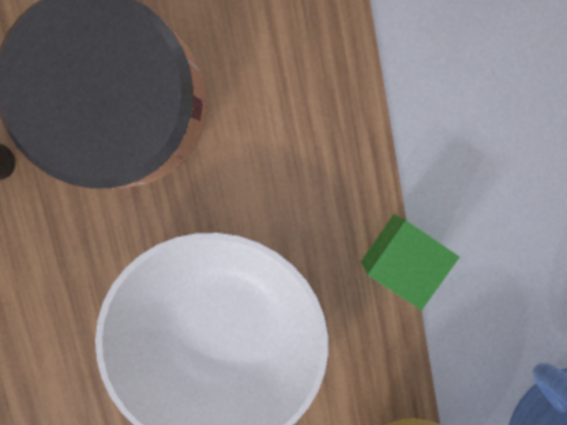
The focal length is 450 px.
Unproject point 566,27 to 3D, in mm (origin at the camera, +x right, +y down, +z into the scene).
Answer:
(144, -94, 220)

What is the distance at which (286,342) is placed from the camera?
0.234 metres

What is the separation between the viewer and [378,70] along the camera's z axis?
226mm

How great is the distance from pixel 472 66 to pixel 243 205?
0.137 meters

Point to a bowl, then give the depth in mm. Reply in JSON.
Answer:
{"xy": [211, 343], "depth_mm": 240}

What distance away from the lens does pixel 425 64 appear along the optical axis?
0.226 metres

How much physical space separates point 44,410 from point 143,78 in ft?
0.611

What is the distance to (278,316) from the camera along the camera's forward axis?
235 mm

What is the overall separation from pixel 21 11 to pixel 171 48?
93 mm

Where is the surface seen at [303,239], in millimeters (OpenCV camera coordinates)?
(11, 14, 236)

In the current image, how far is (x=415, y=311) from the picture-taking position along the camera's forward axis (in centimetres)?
23.6

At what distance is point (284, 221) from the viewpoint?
236mm

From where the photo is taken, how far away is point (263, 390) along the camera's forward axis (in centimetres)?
23.4

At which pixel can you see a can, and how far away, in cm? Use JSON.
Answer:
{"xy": [98, 90], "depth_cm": 20.0}

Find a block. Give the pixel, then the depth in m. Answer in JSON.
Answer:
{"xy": [408, 262], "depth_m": 0.203}

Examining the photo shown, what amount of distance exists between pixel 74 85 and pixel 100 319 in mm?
104

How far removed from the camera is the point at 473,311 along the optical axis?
0.236m
